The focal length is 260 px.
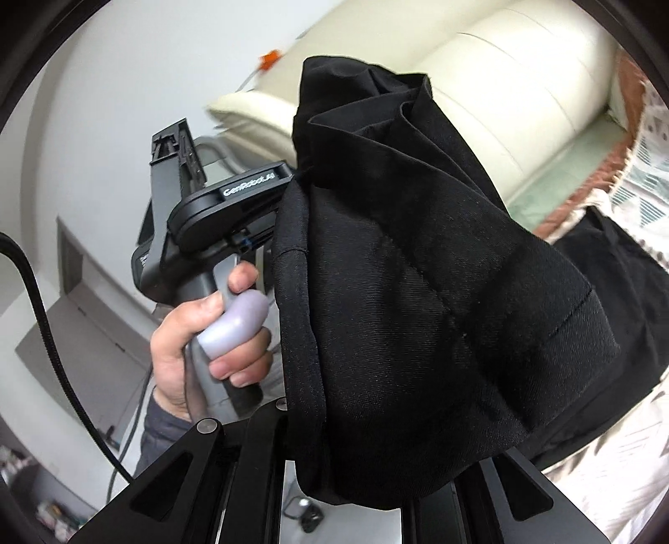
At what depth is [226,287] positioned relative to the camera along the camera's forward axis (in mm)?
133

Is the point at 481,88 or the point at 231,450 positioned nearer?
the point at 231,450

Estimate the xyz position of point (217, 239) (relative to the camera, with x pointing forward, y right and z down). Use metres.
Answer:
(0.132, -0.067, -0.027)

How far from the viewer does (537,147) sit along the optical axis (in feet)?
1.267

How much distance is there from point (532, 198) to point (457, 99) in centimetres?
28.4

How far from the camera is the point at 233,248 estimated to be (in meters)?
0.138

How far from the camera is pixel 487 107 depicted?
37.7 cm

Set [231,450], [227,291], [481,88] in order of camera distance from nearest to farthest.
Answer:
[231,450]
[227,291]
[481,88]

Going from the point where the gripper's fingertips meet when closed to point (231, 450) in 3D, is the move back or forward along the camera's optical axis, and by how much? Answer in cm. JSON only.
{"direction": "back", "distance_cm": 6.7}

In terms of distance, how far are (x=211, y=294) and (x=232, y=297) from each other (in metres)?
0.013

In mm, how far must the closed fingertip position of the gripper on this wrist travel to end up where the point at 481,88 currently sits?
602

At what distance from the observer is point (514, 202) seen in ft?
1.586

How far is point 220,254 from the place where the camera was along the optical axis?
0.137 meters

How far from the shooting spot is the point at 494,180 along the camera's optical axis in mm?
450

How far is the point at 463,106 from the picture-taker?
396 mm

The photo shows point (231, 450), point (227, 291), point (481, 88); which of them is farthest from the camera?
point (481, 88)

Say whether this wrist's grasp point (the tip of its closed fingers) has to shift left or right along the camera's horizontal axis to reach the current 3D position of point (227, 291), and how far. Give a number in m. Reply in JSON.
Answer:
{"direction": "left", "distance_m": 0.062}

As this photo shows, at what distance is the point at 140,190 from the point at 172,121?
11.67 inches

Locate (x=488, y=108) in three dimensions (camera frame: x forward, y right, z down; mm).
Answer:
(378, 319, -381)

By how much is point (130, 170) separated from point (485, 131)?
43.89 inches

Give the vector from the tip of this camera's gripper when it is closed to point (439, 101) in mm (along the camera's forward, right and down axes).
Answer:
(280, 214, -430)

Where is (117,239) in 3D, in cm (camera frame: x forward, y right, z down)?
(81.6, -96.8, -21.5)

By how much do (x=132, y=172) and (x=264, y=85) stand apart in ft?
1.991

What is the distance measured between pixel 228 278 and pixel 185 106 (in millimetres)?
824

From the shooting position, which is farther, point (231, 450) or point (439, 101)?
point (439, 101)

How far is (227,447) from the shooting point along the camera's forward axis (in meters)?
0.063
